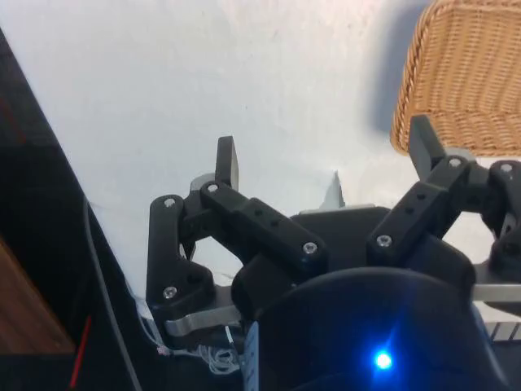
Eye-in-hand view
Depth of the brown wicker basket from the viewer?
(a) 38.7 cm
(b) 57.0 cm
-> b
